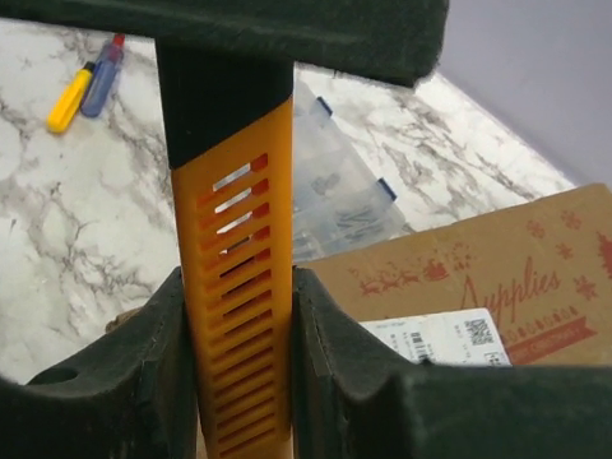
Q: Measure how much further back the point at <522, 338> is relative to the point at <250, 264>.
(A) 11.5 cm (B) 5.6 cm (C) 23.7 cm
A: C
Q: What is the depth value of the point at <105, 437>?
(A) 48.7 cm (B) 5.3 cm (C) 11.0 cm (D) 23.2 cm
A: B
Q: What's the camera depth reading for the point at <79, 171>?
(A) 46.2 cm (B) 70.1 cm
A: A
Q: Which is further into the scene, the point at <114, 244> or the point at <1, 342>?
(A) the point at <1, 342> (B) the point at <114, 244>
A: B
